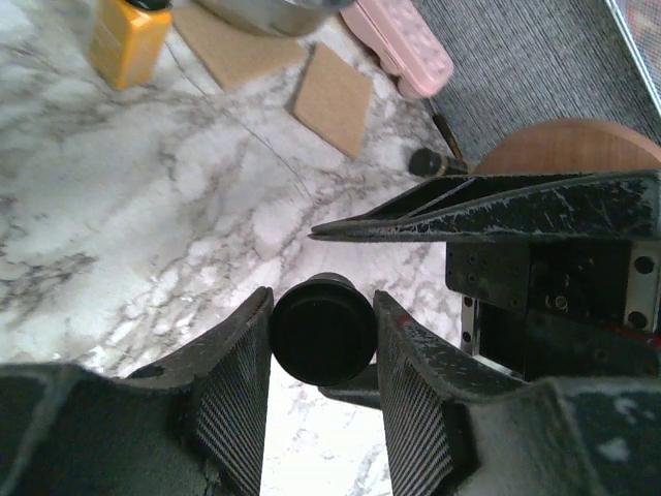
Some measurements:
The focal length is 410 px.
- What's the z-distance of point (348, 412) from the camera? (in centimeters) Digits only.
= 39.9
- I'm trying to tell which is farther from the camera, point (647, 186) or point (570, 81).
= point (570, 81)
- whether point (461, 249) is farther from the viewer than point (551, 157)
= Nope.
- Measure the straight-line distance from point (59, 260) to point (400, 123). (in centimeters) Digits only.
= 48.7
